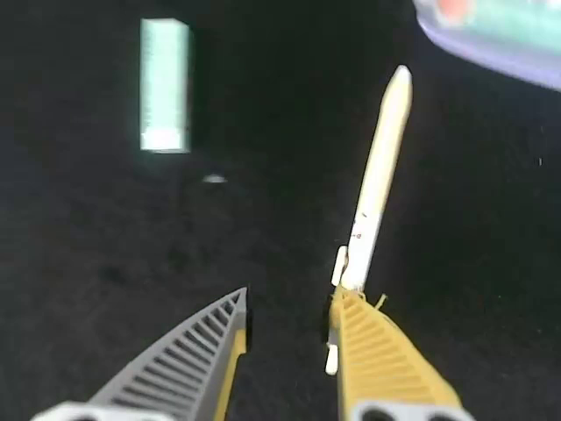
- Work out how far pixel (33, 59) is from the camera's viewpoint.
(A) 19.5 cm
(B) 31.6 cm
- (A)
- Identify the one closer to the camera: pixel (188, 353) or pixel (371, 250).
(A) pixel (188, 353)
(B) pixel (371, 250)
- (A)
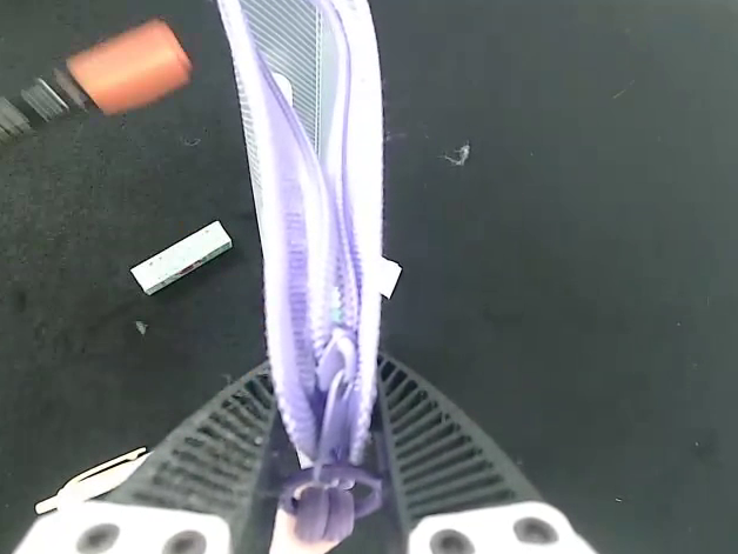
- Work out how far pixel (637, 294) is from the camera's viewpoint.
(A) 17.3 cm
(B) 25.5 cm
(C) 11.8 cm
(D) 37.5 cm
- (D)
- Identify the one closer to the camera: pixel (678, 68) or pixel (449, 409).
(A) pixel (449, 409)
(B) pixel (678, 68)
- (A)
